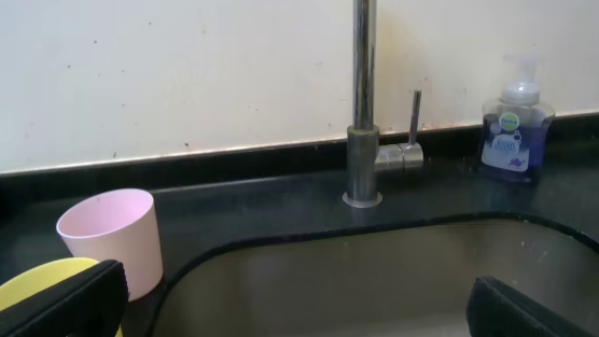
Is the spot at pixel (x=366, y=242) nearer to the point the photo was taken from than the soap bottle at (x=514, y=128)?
yes
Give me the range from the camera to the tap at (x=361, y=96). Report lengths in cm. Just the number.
45.4
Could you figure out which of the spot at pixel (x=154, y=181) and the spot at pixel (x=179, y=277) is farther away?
spot at pixel (x=154, y=181)
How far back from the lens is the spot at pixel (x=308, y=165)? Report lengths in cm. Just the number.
58.8
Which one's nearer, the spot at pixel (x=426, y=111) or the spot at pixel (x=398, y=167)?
spot at pixel (x=398, y=167)
